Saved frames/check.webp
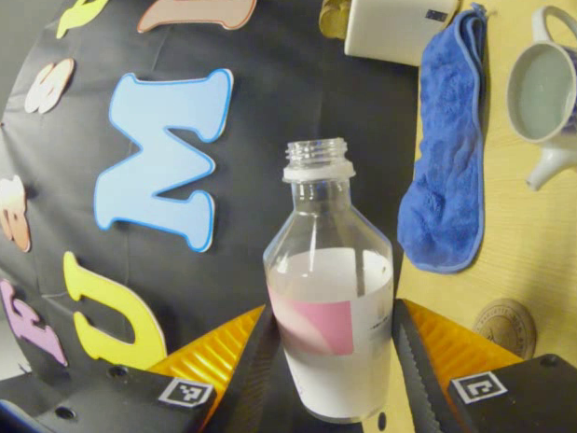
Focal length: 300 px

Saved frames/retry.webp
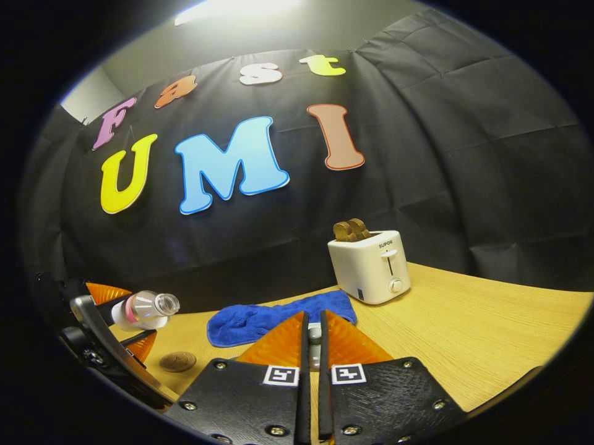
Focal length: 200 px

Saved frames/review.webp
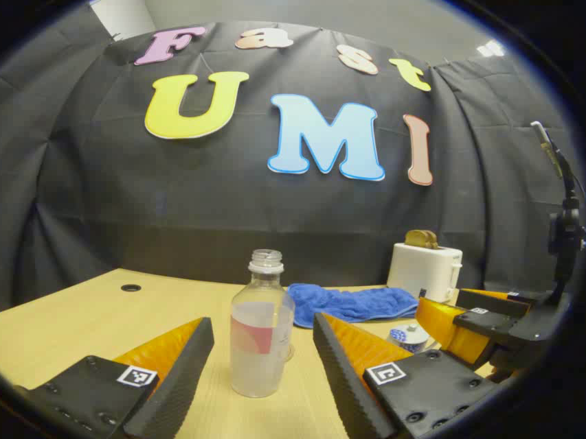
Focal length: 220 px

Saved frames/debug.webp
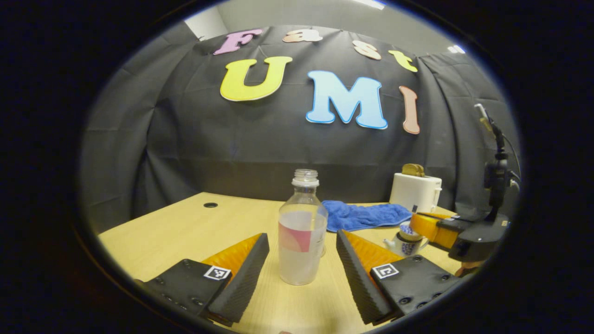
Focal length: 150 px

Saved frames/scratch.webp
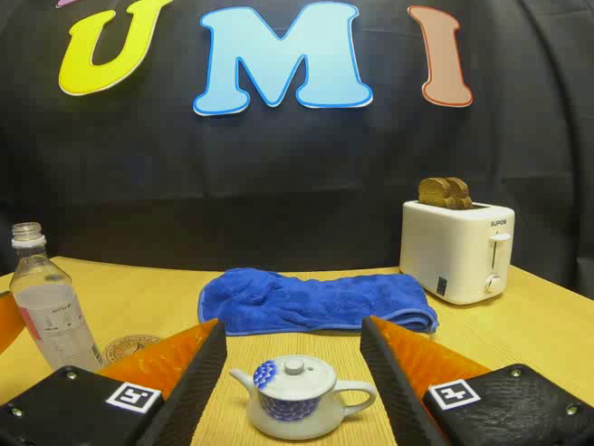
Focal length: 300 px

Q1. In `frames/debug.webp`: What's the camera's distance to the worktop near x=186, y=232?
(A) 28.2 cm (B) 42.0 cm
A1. (A)

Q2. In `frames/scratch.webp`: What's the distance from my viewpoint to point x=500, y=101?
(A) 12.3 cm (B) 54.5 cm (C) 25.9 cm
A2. (B)

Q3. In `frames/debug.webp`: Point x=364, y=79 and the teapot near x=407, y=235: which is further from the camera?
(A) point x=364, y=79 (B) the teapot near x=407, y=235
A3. (A)

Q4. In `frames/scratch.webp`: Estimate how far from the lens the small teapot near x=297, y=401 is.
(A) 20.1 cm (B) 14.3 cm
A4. (B)

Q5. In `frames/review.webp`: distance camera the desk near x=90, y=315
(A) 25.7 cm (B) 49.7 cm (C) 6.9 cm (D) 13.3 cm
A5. (A)

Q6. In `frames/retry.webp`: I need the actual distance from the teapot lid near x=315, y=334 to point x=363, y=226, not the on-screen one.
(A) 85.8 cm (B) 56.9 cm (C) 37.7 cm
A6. (C)

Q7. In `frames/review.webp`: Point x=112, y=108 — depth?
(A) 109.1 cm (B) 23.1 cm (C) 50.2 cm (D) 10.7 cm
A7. (C)

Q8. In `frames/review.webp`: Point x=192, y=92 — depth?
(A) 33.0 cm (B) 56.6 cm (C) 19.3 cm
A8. (B)

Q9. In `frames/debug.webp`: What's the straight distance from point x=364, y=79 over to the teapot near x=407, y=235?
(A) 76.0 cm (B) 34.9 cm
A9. (A)

